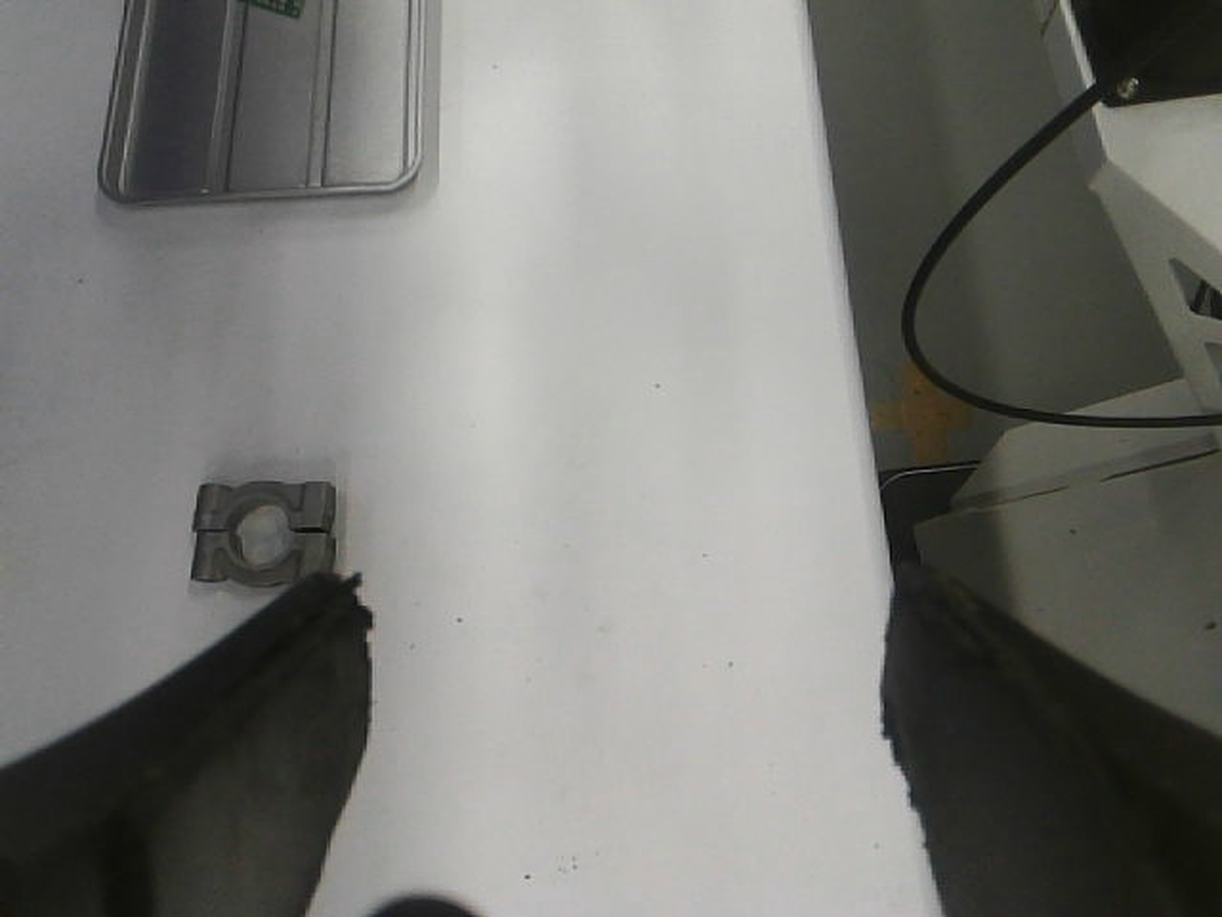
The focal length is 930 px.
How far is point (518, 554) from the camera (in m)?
0.364
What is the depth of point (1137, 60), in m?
0.384
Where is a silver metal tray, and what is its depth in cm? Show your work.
Position in the image: (243, 100)
Edge pixels: (111, 101), (421, 101)
Size in the image = 421 - 111 = 310 px
Physical size ≈ 14.2 cm
Depth = focal length × physical size / size in the image = 930 × 14.2 / 310 = 42.6 cm
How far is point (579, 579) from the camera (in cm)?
36.0
